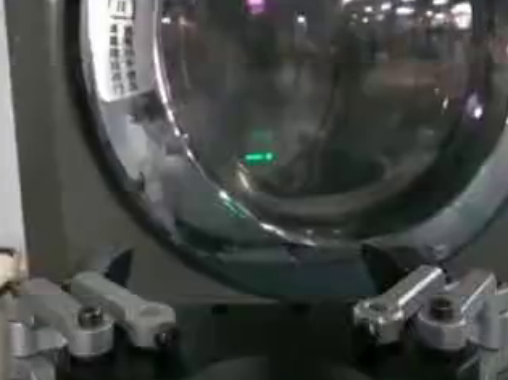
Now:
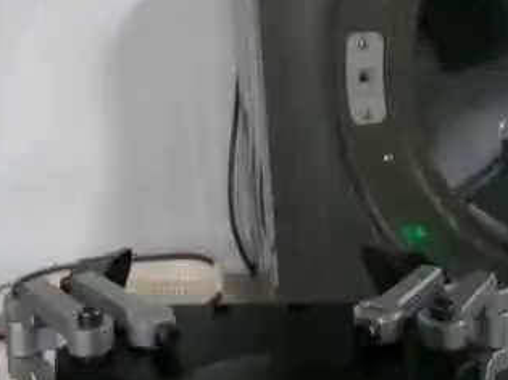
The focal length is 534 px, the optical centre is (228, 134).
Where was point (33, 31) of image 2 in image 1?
out of view
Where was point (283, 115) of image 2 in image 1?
[27, 78]
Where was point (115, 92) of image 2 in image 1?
out of view
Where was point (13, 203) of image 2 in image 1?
out of view
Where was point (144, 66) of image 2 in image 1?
out of view
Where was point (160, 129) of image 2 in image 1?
out of view
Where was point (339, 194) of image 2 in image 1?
[83, 154]
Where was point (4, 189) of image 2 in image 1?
out of view
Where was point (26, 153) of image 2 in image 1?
out of view
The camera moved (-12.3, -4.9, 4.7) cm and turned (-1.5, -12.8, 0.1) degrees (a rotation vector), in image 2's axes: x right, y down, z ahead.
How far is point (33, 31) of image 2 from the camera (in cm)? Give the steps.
Match in image 1: out of view, so can't triangulate
Depth ≈ 119.5 cm
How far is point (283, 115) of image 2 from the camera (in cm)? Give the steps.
Match in image 1: (27, 78)
Lens distortion: small
With the camera's turn undone = (27, 78) rotated by (1.5, 12.8, -0.1) degrees = (154, 68)
Disparity in x = 154 − 283 = -129 px
Pixels from centre = 154 − 228 = -74 px
Depth = (focal length × move right − pixels from centre × move ahead) ÷ disparity = (534 × (-12.3) − (-74) × 4.7) ÷ (-129) = (-6568.2 − (-347.8)) ÷ (-129) = -6220.4 ÷ (-129) = 48.2 cm
